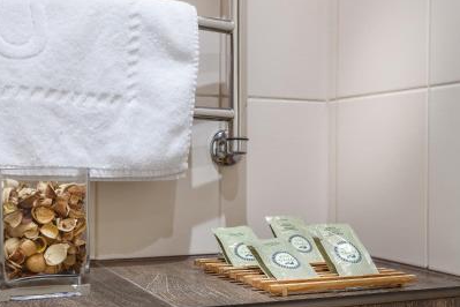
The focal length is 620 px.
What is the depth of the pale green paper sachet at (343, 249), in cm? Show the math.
Endpoints: (308, 226), (377, 273)
Physical size ~ 11.1 cm
Size in the image = sqrt((377 - 308)**2 + (273 - 226)**2) = 83 px
Depth = focal length * physical size / size in the image = 620 * 11.1 / 83 = 82.9 cm
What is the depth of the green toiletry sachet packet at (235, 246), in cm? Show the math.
Endpoints: (215, 238), (257, 238)
Physical size ~ 6.2 cm
Size in the image = 257 - 215 = 42 px
Depth = focal length * physical size / size in the image = 620 * 6.2 / 42 = 91.5 cm
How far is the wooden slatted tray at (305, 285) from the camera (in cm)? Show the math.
Endpoints: (197, 265), (415, 278)
Physical size ~ 27.2 cm
Size in the image = sqrt((415 - 197)**2 + (278 - 265)**2) = 218 px
Depth = focal length * physical size / size in the image = 620 * 27.2 / 218 = 77.4 cm
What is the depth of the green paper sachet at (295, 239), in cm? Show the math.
Endpoints: (265, 217), (325, 262)
Physical size ~ 10.8 cm
Size in the image = sqrt((325 - 265)**2 + (262 - 217)**2) = 75 px
Depth = focal length * physical size / size in the image = 620 * 10.8 / 75 = 89.3 cm
